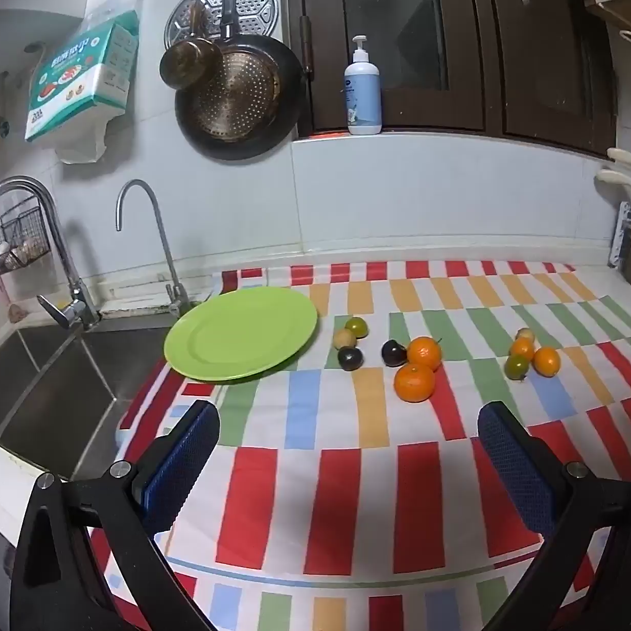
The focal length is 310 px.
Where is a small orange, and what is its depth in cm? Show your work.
Location: (416, 378)
Edges: (394, 382), (434, 382)
Span in pixels = 434 - 394 = 40 px
True span ≈ 4.0 cm
Distance from the camera = focal length · true span / span in pixels = 310 · 4.0 / 40 = 31.0 cm
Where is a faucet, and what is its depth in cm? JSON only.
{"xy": [80, 309], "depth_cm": 47.6}
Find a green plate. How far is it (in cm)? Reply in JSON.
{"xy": [242, 332], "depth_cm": 42.1}
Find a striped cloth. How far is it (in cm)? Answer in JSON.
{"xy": [342, 505], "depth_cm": 21.3}
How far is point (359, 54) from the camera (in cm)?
39.2
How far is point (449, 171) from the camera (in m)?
0.49
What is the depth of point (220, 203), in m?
0.51
